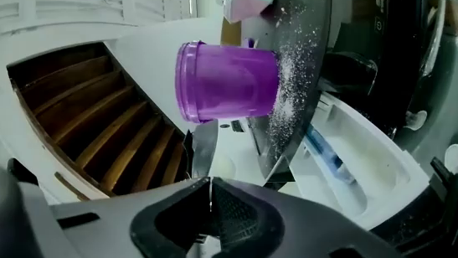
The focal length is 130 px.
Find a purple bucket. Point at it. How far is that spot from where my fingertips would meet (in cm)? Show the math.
Where the fingertips would meet: pixel (205, 176), depth ≈ 10.7 cm
Purple bucket: pixel (222, 81), depth ≈ 19.1 cm
Forward = object depth - fingertip depth = 19.1 - 10.7 = 8.4 cm
Right of the fingertips ≈ 2.1 cm
Down from the fingertips ≈ -10.8 cm
Straight-line distance = √(forward² + right² + down²) = √(8.4² + 2.1² + (-10.8)²) = 13.8 cm
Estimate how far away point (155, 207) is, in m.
0.058
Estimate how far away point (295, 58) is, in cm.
13.3
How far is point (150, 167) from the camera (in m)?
1.205
